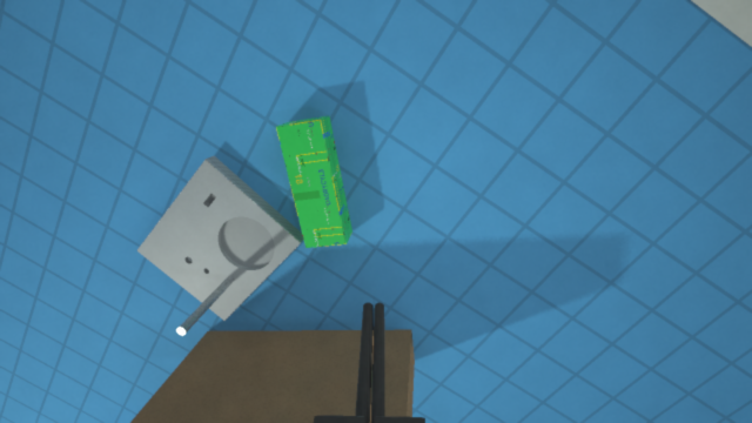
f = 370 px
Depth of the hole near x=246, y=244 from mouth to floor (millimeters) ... 4
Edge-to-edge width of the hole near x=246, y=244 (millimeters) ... 47
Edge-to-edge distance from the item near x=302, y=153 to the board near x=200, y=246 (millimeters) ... 8
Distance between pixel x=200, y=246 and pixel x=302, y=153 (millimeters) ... 124
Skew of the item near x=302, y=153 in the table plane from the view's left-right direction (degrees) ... 81
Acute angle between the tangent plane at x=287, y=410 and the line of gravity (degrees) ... 0
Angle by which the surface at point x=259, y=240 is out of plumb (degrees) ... 90
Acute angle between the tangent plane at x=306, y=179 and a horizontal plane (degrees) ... 0
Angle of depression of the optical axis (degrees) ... 68
